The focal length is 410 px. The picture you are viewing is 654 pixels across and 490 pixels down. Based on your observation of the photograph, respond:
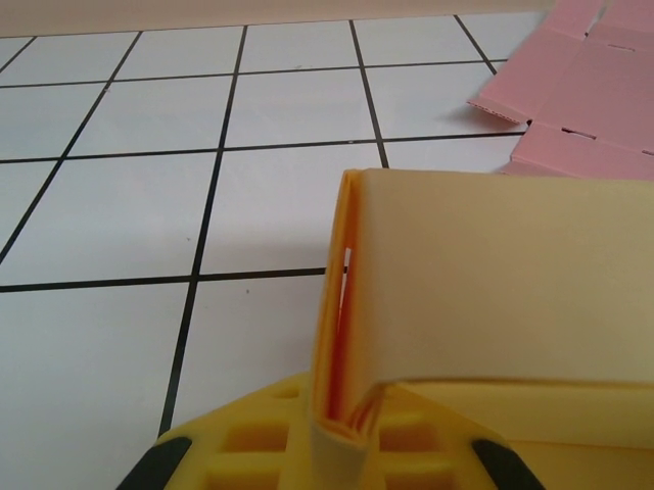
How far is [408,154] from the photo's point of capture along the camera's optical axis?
0.243m

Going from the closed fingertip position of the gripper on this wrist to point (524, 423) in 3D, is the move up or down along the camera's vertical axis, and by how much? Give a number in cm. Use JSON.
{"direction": "down", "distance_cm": 1.9}

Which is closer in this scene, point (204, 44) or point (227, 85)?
point (227, 85)

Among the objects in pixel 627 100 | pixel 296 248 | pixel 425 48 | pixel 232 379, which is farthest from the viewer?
pixel 425 48

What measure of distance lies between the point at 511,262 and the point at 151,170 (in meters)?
0.208

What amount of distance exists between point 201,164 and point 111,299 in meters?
0.098

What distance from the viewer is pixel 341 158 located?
0.794ft

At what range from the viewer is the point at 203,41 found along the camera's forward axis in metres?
0.362

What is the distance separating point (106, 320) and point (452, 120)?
0.231m

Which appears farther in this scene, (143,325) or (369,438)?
(143,325)

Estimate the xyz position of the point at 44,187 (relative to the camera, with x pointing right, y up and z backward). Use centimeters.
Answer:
(-16.4, 3.5, -23.4)

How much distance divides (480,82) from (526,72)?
0.034 meters

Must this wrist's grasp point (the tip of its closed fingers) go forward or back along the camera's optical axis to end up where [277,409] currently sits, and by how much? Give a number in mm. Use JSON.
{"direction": "back", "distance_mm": 20}

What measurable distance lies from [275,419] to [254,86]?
11.08 inches

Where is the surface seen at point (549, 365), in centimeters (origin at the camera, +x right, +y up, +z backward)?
(4.9, -2.6, -8.8)

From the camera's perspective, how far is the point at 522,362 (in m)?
0.089

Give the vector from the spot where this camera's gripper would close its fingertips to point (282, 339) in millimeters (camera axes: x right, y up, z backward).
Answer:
(-19, -3, -71)

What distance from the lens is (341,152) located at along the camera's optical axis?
246mm

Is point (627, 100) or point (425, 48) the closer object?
point (627, 100)

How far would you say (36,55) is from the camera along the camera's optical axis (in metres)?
0.353

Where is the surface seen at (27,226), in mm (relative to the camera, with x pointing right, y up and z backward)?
(-159, 11, -213)

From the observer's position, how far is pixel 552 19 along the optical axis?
351 millimetres

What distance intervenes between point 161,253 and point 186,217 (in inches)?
0.99

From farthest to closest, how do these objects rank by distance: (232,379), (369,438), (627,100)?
(627,100)
(232,379)
(369,438)

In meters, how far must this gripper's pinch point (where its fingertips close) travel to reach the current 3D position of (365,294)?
0.026

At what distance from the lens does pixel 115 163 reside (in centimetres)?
24.6

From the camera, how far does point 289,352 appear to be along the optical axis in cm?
16.1
